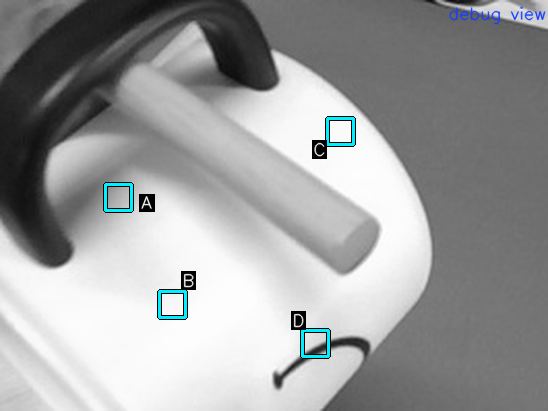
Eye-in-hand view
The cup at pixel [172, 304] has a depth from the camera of 15.7cm.
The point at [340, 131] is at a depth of 17.3cm.
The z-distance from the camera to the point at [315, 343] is 16.7cm.
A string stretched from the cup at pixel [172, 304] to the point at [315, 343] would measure 3.2cm.
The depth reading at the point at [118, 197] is 16.2cm.
